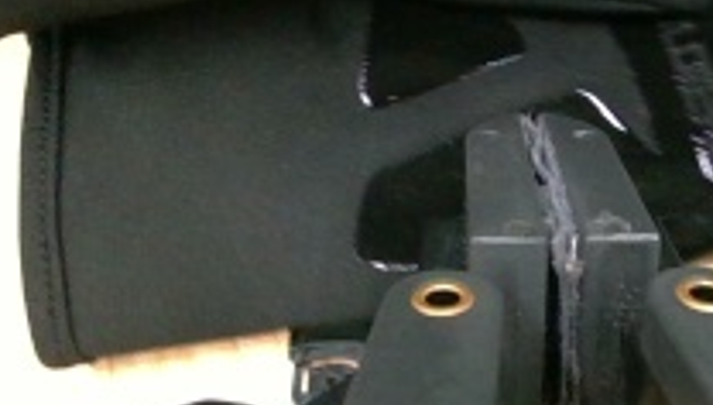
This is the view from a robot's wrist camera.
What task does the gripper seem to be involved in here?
Handling a fabric item
From where this photo was taken, how far away is the spot at 375,283? In m, please.
0.107 m
What's the depth of the spot at 402,252 in this frame? In m, please.
0.108 m
Less than 0.2 m between the lens and the spot at 687,90? Yes or no?
yes
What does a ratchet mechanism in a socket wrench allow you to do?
It lets you turn a fastener in one direction while swinging the handle back freely without removing the tool.
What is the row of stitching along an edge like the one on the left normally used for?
It holds a folded hem in place and keeps the edge from fraying.
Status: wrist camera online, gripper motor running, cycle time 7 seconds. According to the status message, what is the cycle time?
7 seconds
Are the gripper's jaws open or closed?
Closed, or nearly so
For this image, determine the depth of the printed cuff at 430,139. In m, please.
0.112 m
